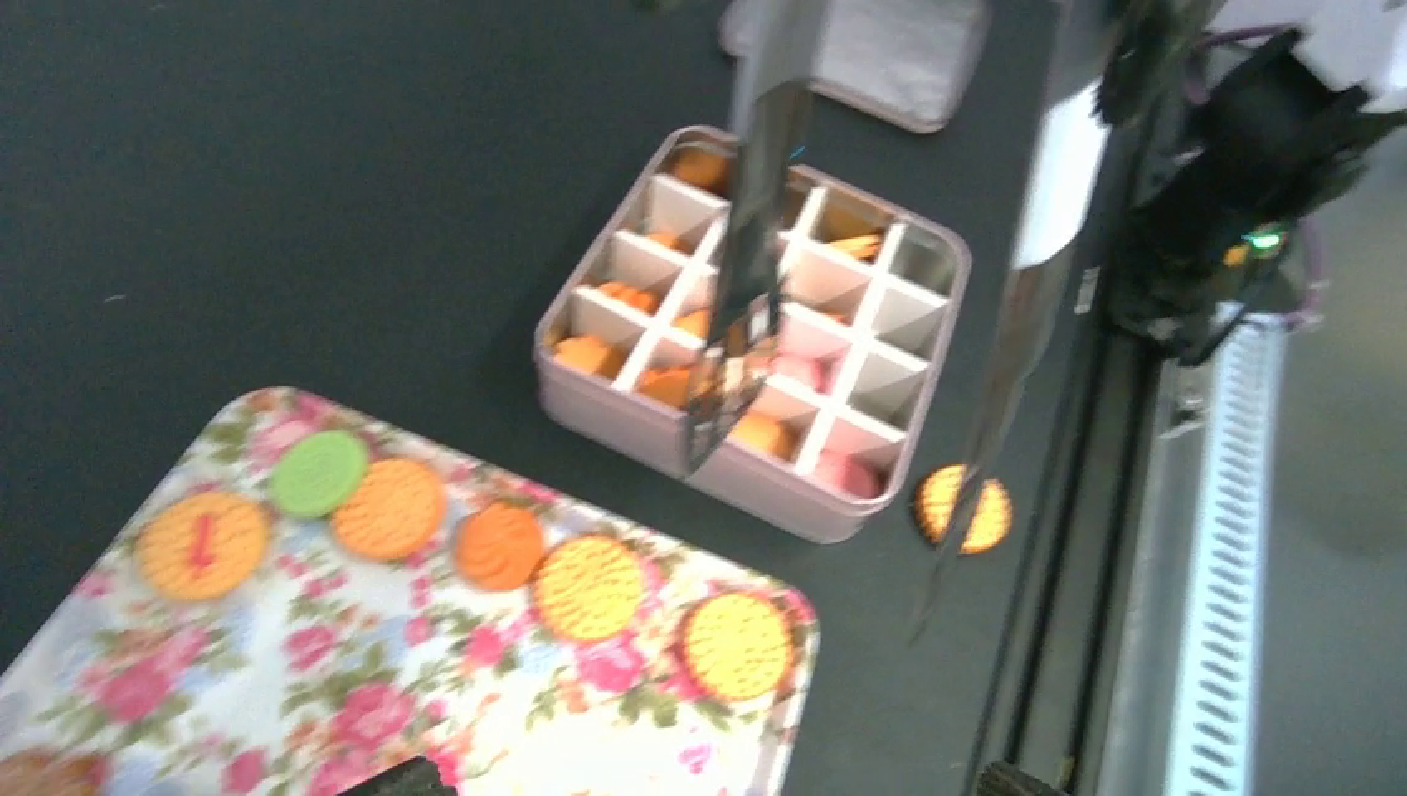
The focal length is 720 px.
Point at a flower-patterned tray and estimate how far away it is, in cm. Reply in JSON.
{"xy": [359, 664], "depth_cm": 30.5}
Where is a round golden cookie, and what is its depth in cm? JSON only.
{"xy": [203, 546], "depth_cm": 30.3}
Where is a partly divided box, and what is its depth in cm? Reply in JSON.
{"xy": [876, 264], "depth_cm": 40.1}
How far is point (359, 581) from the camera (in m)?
0.320
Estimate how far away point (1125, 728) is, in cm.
34.7
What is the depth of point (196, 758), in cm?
28.0
